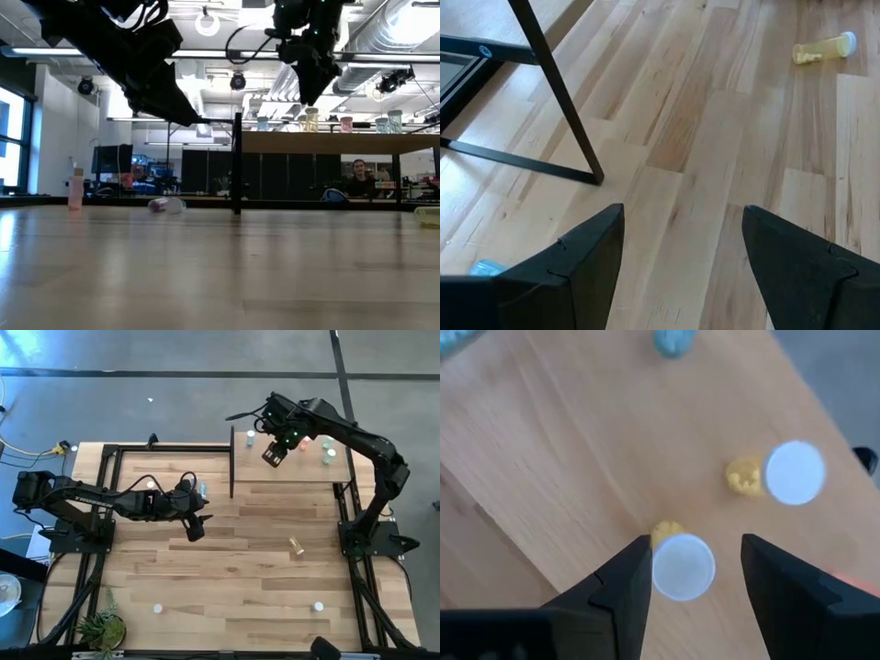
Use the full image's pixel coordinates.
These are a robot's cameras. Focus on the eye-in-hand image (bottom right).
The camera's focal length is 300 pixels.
| lateral move to align with the white-capped yellow medicine bottle at column 681, row 563 | 0.008 metres to the left |
| vertical aim offset for the white-capped yellow medicine bottle at column 681, row 563, gripper frame | 0.011 metres down |
